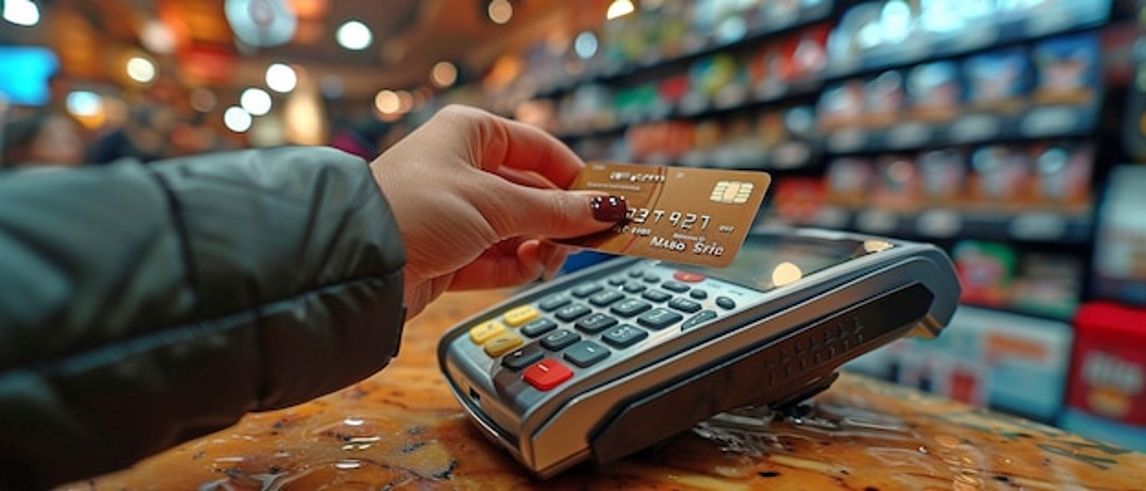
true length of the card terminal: 6.8 inches.
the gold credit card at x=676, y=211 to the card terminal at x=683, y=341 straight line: 2.4 inches.
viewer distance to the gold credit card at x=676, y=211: 10.3 inches.
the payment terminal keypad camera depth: 9.8 inches.
